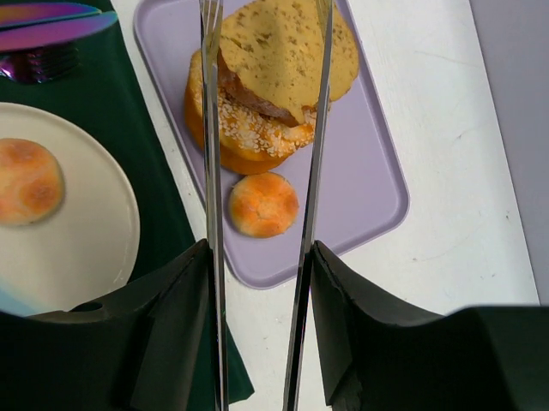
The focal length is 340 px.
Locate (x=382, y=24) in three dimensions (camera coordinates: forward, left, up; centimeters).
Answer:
(38.9, -12.6, 21.8)

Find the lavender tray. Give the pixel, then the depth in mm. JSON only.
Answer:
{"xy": [369, 171], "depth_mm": 388}

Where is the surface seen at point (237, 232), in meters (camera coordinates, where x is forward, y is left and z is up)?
(0.347, 0.039, -0.023)

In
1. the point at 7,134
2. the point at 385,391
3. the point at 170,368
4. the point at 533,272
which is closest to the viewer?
the point at 385,391

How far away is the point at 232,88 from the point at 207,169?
0.107 m

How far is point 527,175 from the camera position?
44.0 cm

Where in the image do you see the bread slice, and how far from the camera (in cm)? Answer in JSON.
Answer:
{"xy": [274, 47], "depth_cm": 23.4}

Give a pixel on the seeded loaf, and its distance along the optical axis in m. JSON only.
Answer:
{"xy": [249, 128], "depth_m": 0.247}

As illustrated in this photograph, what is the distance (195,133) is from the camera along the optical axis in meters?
0.311

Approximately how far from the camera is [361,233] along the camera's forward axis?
1.275 feet

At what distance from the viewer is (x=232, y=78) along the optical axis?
0.741 ft

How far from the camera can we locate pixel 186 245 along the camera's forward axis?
0.321 meters

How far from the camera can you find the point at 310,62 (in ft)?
0.801

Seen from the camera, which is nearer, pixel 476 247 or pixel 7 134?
pixel 7 134

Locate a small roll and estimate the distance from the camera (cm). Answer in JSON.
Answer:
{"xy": [263, 204], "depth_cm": 31.6}

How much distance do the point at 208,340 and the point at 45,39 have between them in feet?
0.997

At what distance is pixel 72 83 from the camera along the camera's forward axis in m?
0.291

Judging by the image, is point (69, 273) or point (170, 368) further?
point (69, 273)

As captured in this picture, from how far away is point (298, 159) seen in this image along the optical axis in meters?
0.362

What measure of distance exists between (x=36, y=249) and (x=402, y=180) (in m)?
0.377

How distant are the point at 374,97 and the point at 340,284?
33.9cm
